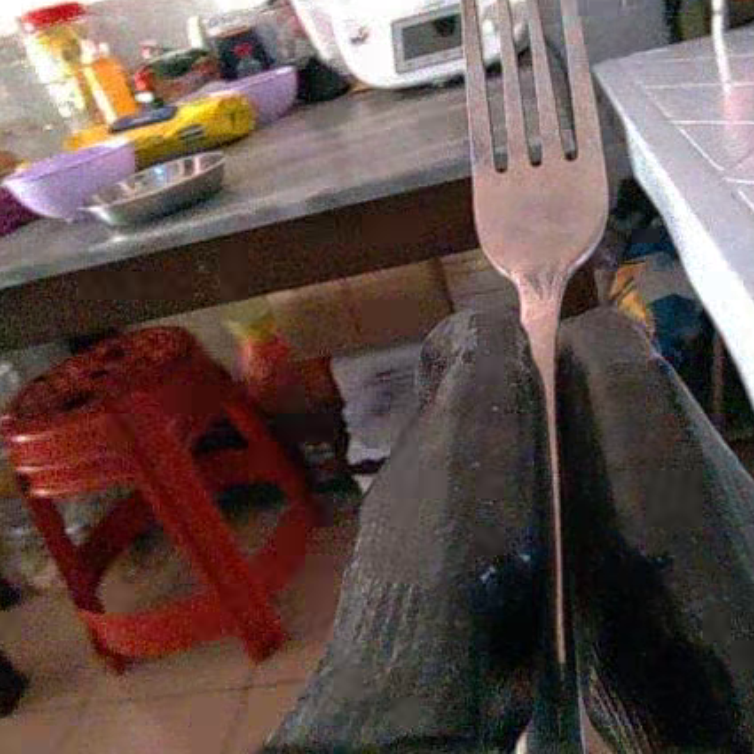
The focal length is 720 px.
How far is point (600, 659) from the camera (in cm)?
6.5
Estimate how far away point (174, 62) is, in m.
1.114
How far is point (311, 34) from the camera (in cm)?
114.6
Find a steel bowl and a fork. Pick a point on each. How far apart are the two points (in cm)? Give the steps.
Steel bowl: pixel (174, 185), depth ≈ 68.8 cm
Fork: pixel (540, 212), depth ≈ 11.6 cm
Offset in the image plane ≈ 31.8 cm
Depth offset = 68.8 - 11.6 = 57.2 cm
Total distance = sqrt(offset in the image plane^2 + depth offset^2) = sqrt(31.8^2 + 57.2^2) = 65.4 cm
